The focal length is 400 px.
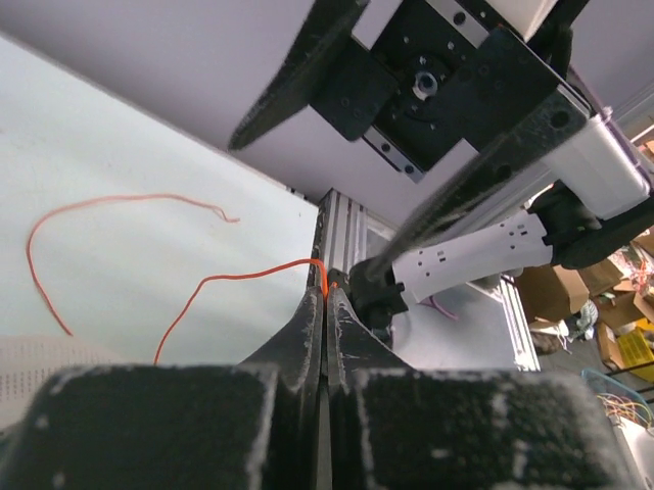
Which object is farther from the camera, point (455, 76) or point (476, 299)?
point (476, 299)

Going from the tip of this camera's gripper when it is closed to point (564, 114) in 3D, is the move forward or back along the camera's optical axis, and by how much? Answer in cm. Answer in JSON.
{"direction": "forward", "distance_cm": 3.3}

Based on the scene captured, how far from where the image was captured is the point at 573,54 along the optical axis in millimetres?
618

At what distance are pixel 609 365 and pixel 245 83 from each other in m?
3.720

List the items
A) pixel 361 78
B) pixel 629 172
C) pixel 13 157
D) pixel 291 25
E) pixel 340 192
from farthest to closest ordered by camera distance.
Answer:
1. pixel 340 192
2. pixel 291 25
3. pixel 13 157
4. pixel 629 172
5. pixel 361 78

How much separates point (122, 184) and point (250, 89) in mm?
283

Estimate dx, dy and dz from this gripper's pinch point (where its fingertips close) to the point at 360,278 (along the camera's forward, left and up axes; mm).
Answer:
(419, -44, -25)

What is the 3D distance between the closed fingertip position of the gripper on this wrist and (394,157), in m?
0.132

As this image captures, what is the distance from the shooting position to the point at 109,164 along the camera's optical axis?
575mm

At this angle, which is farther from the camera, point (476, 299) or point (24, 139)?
point (476, 299)

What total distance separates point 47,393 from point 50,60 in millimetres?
797

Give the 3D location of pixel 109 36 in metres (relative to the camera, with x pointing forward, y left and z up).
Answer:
(0.659, 0.368, 0.354)

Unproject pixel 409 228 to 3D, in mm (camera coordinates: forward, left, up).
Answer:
(196, -39, 10)

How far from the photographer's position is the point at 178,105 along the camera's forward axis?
0.738m

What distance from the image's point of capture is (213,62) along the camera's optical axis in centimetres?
67.9

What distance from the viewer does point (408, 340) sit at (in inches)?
28.27

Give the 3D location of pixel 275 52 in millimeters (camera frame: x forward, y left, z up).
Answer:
(658, 91, 325)

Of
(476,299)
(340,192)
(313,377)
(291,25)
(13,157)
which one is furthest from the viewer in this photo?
(476,299)

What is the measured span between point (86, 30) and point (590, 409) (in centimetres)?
84.3

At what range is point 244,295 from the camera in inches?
22.79

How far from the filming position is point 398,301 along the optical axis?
1.760ft

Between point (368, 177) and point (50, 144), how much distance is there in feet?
1.767

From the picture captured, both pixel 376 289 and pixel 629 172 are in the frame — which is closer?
pixel 629 172

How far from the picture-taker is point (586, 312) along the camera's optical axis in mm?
2953

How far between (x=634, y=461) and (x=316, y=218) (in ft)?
2.741

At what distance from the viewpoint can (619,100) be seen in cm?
66.2

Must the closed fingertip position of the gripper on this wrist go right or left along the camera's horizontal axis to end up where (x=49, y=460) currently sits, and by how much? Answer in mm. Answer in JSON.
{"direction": "left", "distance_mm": 20}
